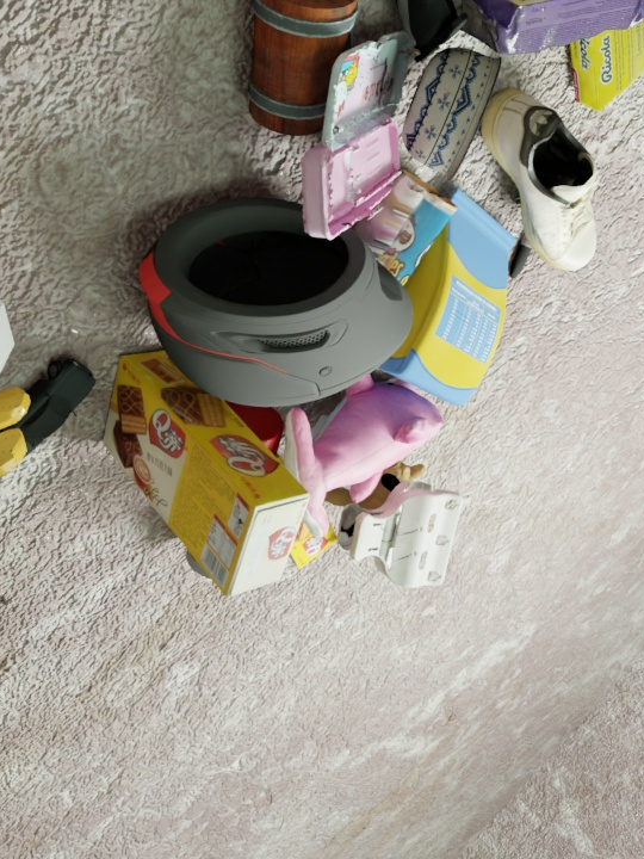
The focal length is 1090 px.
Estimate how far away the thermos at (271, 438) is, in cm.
117.7
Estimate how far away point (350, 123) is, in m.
0.917
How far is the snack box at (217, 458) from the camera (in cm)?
100.0
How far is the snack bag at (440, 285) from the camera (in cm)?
121.0
